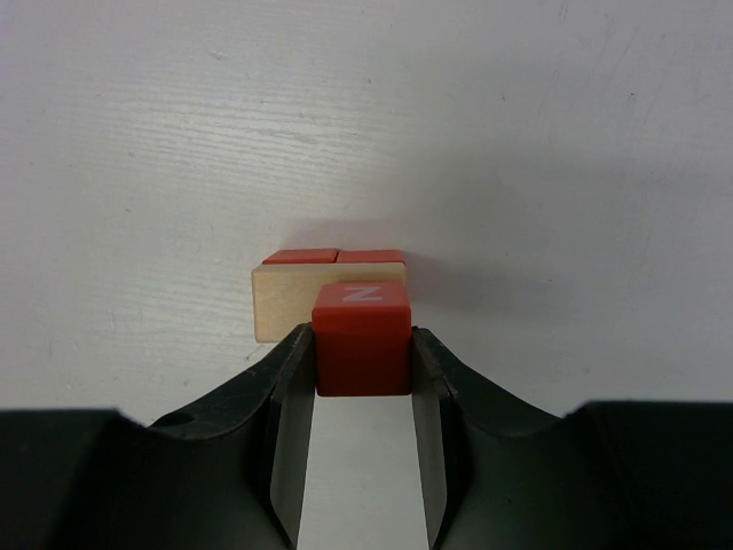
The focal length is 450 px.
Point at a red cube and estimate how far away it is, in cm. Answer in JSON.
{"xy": [362, 320], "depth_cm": 13.5}
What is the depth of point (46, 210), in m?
0.211
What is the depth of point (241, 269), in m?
0.215
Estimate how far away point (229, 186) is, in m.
0.207
